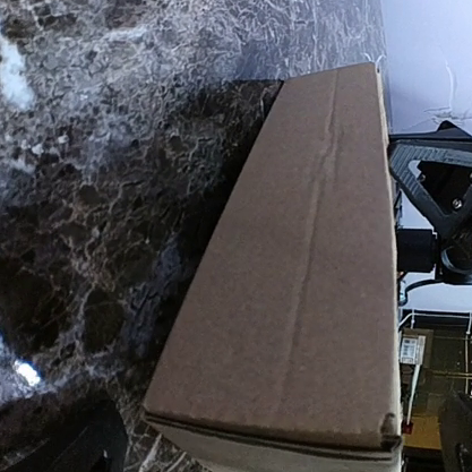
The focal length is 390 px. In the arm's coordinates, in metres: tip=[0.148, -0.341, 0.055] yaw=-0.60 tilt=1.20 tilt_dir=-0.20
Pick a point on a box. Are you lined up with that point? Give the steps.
Box: pixel (274, 386)
Going straight down, the gripper lands at: (148, 387)
Gap right in the picture ≈ -0.019 m (as if seen from straight overhead; perspective puts the point's pixel right of the landing spot)
Gap up in the picture ≈ 0.023 m
Picture right, in the arm's axes = (cos(yaw), sin(yaw)) = (cos(-0.60), sin(-0.60)) = (0.825, -0.565)
Picture up, in the arm's axes = (-sin(yaw), cos(yaw)) = (0.565, 0.825)
Move = gap right × picture right + gap up × picture up = -0.019 × (0.825, -0.565) + 0.023 × (0.565, 0.825) = (-0.003, 0.030) m
Goal = tip + move = (0.148, -0.341) + (-0.003, 0.030) = (0.145, -0.311) m
Length of the move = √((-0.003)² + 0.030²) = 0.030 m
Lined up (within 0.02 m)? 0.030 ≥ 0.02, so no
